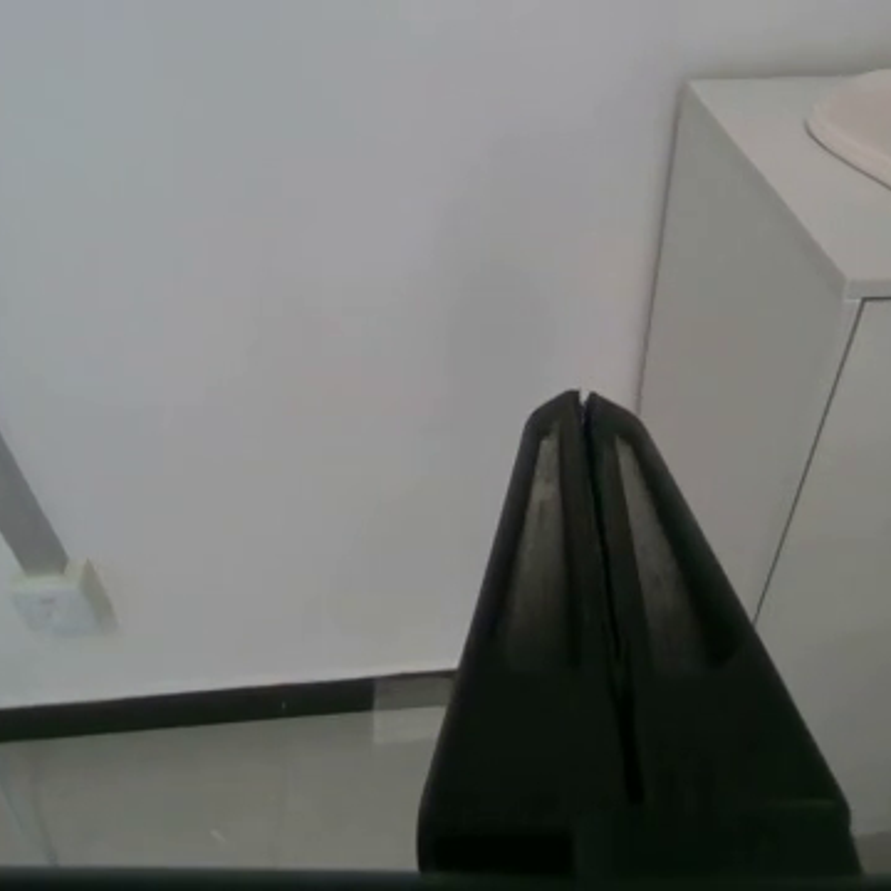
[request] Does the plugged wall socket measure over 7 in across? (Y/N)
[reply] N
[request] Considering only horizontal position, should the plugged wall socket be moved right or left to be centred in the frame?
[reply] right
